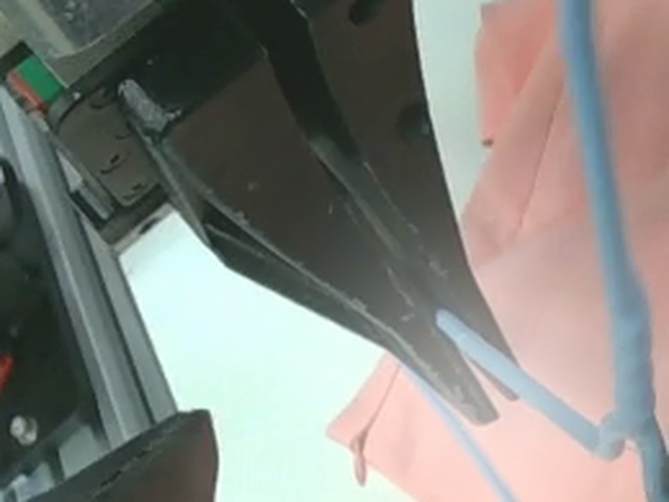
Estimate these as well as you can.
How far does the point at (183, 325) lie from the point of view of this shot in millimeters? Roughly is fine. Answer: 502
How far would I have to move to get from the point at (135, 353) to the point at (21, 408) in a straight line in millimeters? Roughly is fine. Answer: 67
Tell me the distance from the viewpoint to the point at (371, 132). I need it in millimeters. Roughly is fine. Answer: 196
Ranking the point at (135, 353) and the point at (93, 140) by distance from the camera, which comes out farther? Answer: point at (135, 353)
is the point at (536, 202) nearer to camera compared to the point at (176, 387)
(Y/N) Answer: Y
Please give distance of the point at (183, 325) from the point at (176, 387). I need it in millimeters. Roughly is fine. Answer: 32
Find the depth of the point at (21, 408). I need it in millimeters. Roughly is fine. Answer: 529
